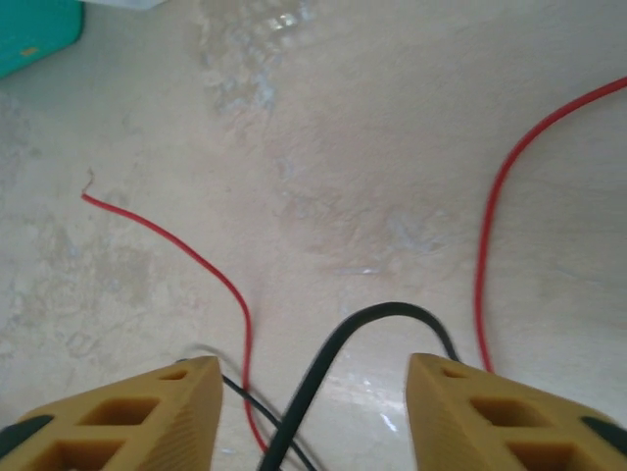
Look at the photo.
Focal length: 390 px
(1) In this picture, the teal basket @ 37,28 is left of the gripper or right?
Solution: The teal basket @ 37,28? left.
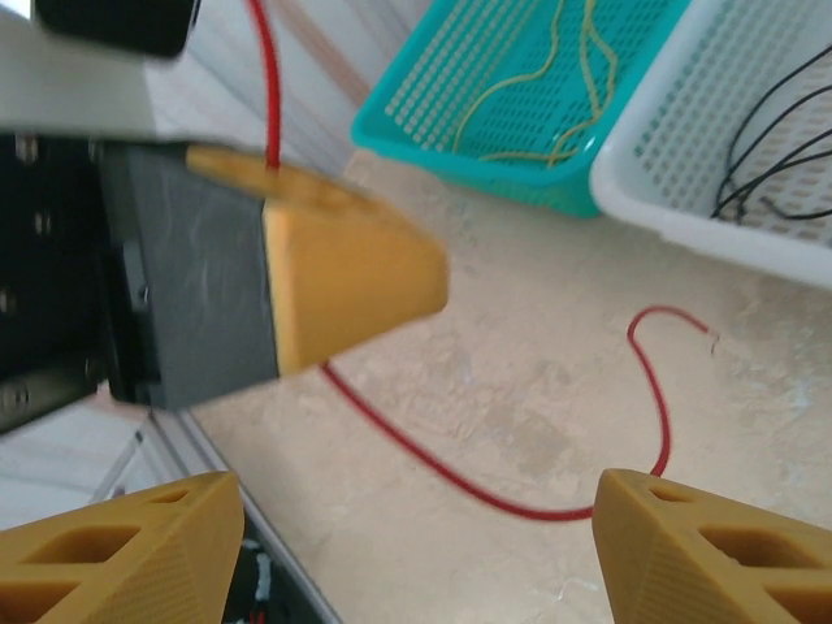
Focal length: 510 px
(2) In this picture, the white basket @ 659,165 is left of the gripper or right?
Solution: The white basket @ 659,165? right.
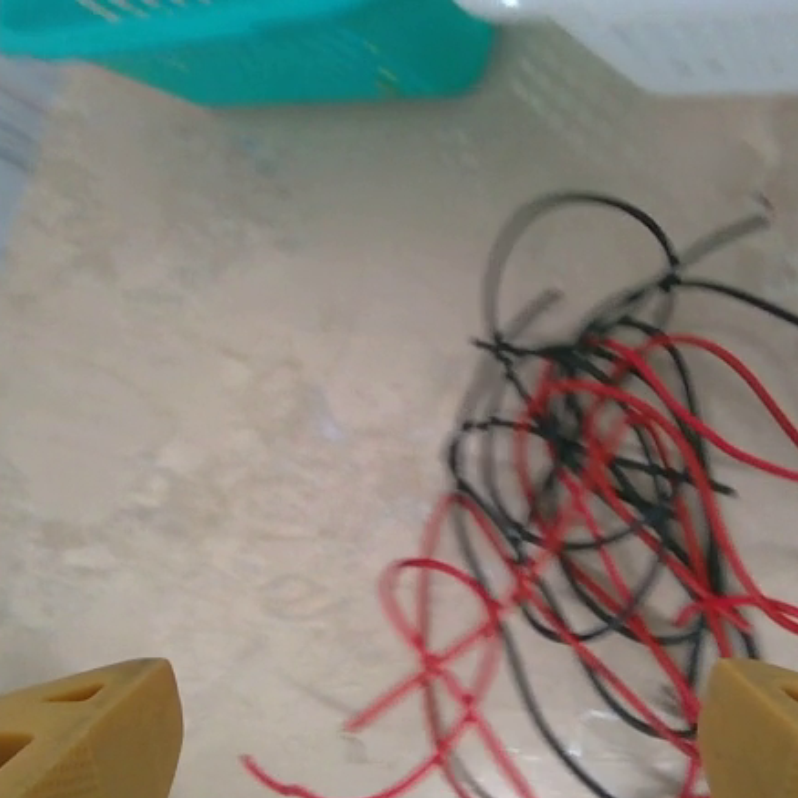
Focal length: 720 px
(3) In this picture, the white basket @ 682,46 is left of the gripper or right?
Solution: The white basket @ 682,46? right.
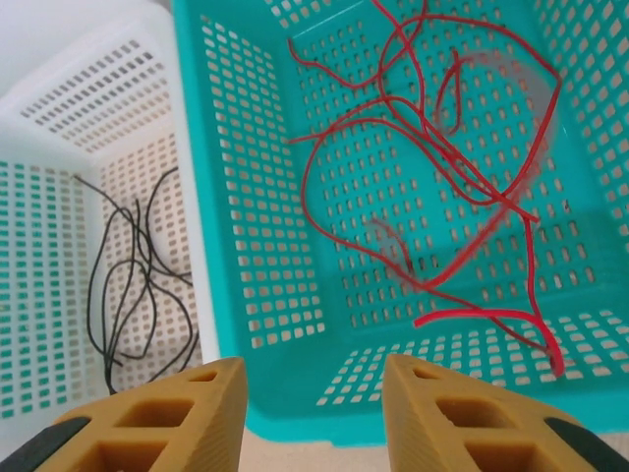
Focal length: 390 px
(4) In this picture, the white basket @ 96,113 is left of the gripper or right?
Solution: The white basket @ 96,113? left.
